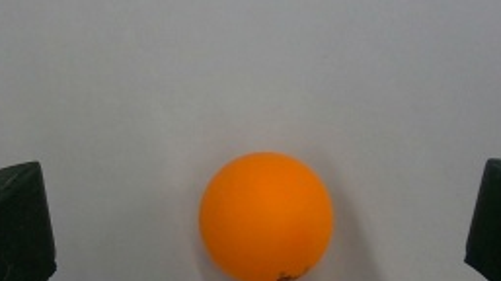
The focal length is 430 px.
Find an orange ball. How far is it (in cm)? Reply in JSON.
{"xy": [266, 215], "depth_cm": 11.4}
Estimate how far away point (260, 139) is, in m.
0.157
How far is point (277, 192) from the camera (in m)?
0.115
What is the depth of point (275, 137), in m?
0.157
